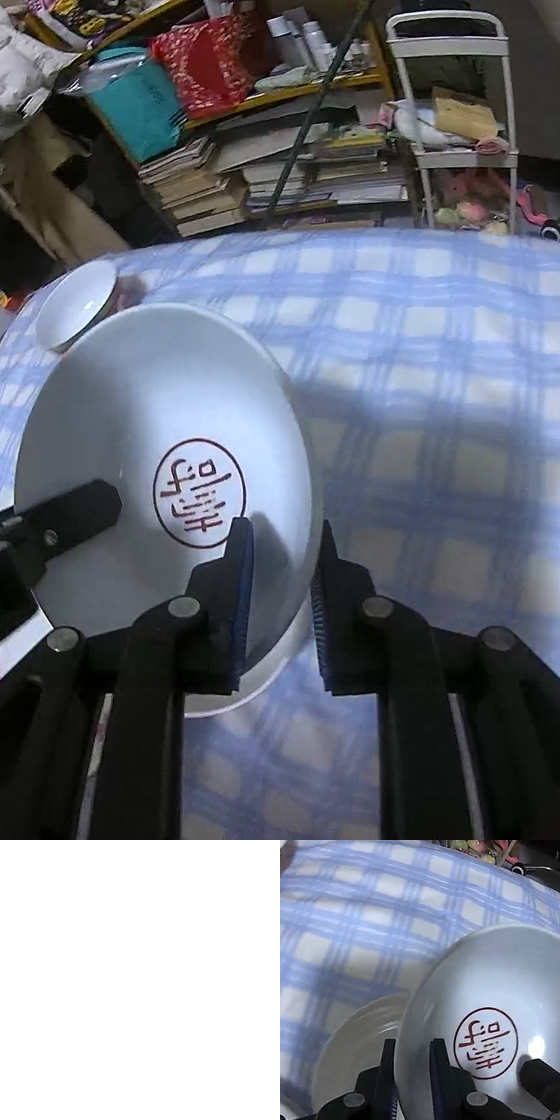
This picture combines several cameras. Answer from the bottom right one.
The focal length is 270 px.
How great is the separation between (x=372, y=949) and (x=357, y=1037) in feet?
0.369

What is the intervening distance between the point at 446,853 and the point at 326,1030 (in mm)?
270

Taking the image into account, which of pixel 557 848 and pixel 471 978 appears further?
pixel 557 848

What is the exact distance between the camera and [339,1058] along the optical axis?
15.6cm

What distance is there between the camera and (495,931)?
4.93 inches

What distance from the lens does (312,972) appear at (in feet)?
0.770

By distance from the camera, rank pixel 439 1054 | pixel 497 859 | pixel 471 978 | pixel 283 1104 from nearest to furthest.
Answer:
pixel 439 1054 < pixel 471 978 < pixel 283 1104 < pixel 497 859

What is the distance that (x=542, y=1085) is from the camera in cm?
12.7

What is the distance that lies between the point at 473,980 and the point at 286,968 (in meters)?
0.174

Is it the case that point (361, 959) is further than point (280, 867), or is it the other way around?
point (280, 867)

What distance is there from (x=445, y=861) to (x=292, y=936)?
0.214 m

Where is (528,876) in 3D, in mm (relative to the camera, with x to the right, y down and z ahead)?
(459, -433, 1018)

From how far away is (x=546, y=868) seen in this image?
0.928m

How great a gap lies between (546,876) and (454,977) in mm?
1114

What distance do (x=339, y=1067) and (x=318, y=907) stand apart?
17.4 centimetres

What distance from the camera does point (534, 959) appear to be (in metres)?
0.137

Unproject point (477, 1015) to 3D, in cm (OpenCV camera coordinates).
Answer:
(3.1, 2.0, 14.7)

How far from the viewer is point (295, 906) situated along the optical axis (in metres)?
0.253

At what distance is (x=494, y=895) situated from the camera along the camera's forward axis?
32.9 centimetres

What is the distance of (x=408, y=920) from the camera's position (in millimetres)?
273

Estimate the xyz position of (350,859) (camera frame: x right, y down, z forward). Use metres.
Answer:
(-0.084, -0.146, 0.299)

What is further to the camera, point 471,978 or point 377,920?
point 377,920

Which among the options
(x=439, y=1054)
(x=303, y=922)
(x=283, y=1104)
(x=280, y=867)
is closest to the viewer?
(x=439, y=1054)
